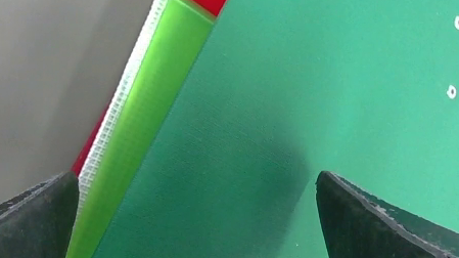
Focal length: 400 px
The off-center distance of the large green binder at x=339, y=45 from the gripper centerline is 58 millimeters to the right.
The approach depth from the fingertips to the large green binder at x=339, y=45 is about 48 millimeters.
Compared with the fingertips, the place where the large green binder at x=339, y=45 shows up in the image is higher.
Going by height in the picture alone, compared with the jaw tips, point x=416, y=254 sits lower.
